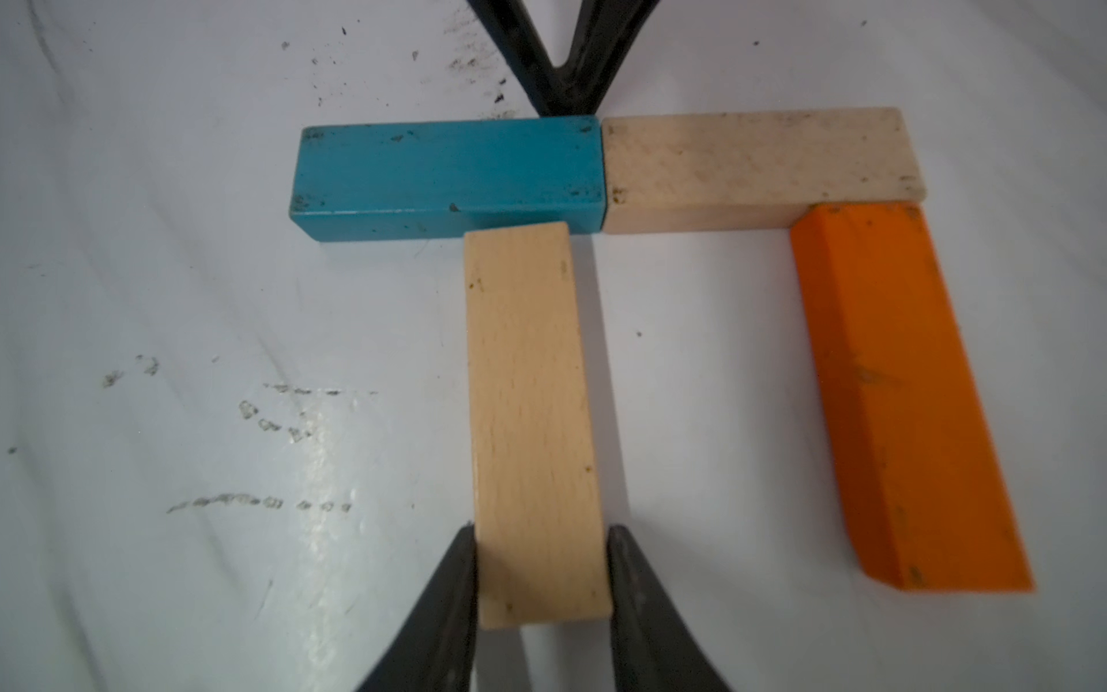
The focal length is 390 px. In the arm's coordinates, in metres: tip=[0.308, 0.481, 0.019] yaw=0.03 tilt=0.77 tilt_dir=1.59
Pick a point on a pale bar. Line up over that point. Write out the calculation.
Pale bar: pixel (533, 420)
Going straight down, the gripper lands at: (542, 552)
Offset right in the picture ≈ -0.002 m
Offset up in the picture ≈ 0.029 m
Picture right, in the arm's axes = (cos(yaw), sin(yaw)) = (cos(0.03), sin(0.03)) = (1.000, 0.030)
Picture up, in the arm's axes = (-sin(yaw), cos(yaw)) = (-0.030, 1.000)
Move = offset right × picture right + offset up × picture up = -0.002 × (1.000, 0.030) + 0.029 × (-0.030, 1.000) = (-0.003, 0.029) m
Target = tip + move = (0.308, 0.481) + (-0.003, 0.029) = (0.305, 0.510) m
Length of the move = √((-0.003)² + 0.029²) = 0.029 m
Already lined up (within 0.02 m)? 0.029 ≥ 0.02, so no
